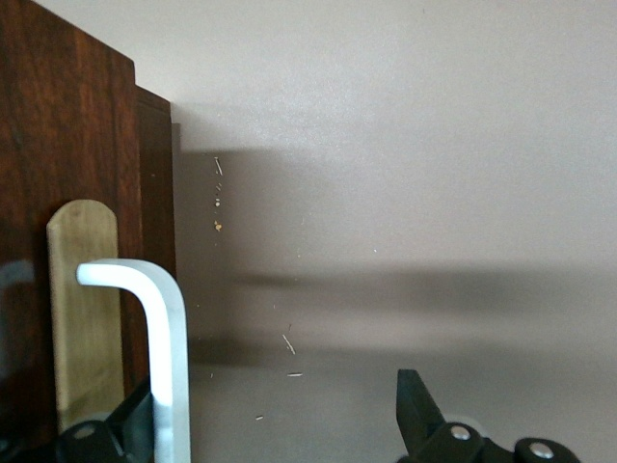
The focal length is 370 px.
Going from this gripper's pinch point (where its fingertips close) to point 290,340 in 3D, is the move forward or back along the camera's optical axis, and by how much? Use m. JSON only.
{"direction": "forward", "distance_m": 0.112}

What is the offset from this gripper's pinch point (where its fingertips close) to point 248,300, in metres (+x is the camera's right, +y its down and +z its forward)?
(-0.037, -0.014, 0.114)

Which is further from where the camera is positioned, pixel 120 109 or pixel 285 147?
pixel 285 147

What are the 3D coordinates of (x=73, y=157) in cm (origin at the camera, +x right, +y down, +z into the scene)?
(-8.6, -2.8, 13.4)

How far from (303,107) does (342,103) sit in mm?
27

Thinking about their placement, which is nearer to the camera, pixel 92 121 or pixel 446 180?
pixel 92 121

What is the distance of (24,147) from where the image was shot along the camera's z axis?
0.117 metres

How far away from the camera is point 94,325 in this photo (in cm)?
13.6

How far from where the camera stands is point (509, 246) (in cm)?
24.5

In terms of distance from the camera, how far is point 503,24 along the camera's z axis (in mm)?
232

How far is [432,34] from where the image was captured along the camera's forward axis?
239 millimetres

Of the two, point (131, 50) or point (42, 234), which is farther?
point (131, 50)

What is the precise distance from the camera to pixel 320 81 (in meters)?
0.253

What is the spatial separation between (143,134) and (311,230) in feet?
0.416

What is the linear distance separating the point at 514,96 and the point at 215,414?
312 mm

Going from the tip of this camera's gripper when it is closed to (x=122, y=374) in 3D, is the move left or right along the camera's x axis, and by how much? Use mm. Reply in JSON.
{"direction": "left", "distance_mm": 68}

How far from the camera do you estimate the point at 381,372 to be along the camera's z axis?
0.880 feet

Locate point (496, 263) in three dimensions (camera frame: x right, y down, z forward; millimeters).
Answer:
(123, 19, 248)

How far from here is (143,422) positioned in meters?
0.122

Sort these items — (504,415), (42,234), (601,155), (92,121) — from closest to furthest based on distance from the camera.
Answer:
(42,234), (92,121), (601,155), (504,415)

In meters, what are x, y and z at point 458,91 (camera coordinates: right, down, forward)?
(0.095, -0.093, 0.240)

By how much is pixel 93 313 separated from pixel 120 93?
0.092 metres

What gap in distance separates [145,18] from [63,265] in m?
0.225

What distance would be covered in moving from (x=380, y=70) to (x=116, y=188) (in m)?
0.180

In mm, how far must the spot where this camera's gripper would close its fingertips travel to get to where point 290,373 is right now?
122

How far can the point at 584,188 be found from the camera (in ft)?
0.769

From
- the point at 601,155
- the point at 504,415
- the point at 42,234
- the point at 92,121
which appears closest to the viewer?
the point at 42,234
